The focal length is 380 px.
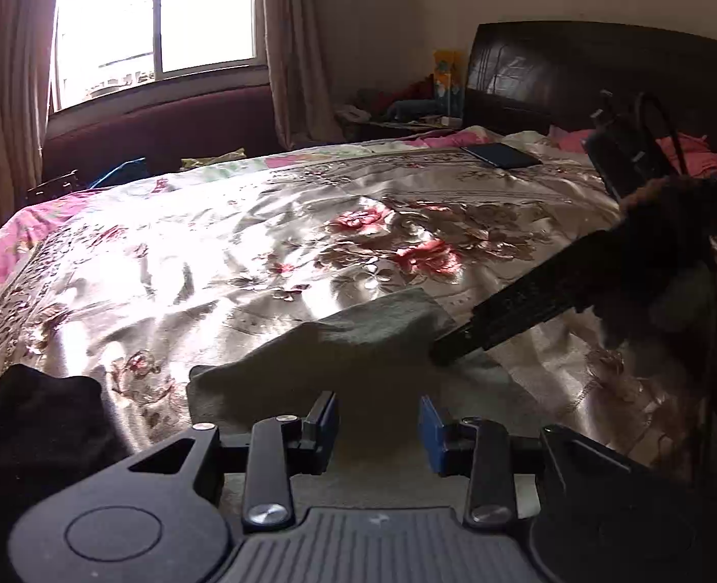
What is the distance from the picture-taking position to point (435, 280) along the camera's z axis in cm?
41.6

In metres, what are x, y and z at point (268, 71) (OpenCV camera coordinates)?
(-0.523, -1.258, 1.881)

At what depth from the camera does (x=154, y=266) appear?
1.538 ft

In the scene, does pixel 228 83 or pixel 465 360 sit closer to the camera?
pixel 465 360

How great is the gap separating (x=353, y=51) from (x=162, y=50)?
1226 millimetres

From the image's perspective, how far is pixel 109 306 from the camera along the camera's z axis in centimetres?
38.3

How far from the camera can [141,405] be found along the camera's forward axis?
0.255 meters

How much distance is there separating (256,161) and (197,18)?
1701 mm

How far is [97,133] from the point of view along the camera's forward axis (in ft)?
5.320

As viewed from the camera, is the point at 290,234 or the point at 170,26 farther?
the point at 170,26

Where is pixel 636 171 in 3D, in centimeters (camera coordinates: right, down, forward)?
(13.7, -6.2, 14.6)

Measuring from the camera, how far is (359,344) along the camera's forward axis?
26.8 cm

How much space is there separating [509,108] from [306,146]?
3.741 ft

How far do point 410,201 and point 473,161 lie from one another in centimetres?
46.3

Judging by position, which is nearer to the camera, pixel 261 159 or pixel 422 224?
pixel 422 224

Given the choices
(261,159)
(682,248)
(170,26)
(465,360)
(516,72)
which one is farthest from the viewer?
(170,26)

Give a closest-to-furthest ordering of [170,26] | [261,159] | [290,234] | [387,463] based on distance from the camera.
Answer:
[387,463], [290,234], [261,159], [170,26]

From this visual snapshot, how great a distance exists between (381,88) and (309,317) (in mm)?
2328

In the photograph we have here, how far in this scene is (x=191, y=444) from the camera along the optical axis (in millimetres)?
84

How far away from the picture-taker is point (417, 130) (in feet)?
5.518

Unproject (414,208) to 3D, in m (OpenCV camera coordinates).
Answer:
(0.093, -0.139, 0.622)

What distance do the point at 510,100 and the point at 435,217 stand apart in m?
1.204

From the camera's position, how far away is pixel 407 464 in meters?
0.201
